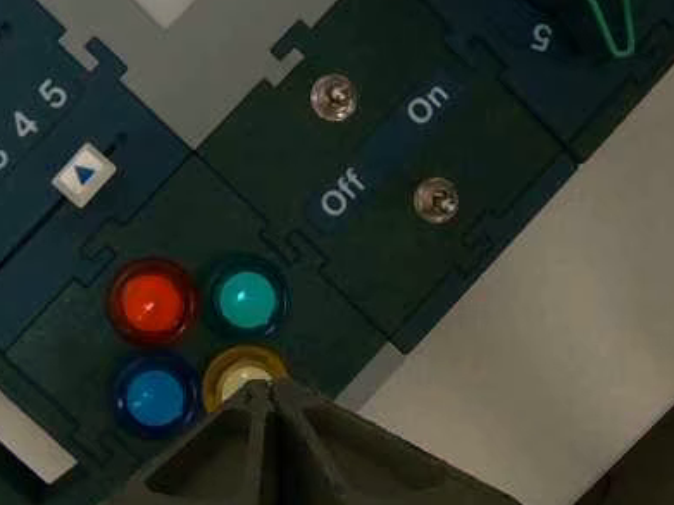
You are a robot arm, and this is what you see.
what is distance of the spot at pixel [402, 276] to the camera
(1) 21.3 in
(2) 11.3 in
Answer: 2
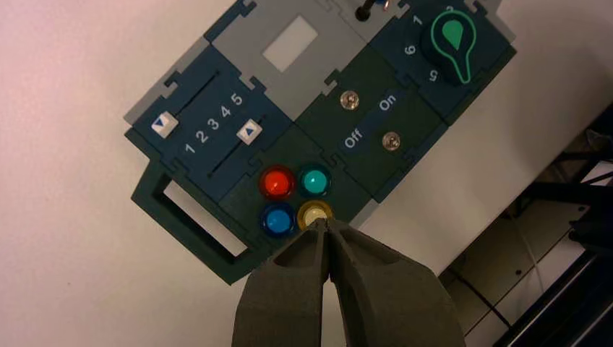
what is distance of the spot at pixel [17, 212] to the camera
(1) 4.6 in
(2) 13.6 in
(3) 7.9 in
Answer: 2
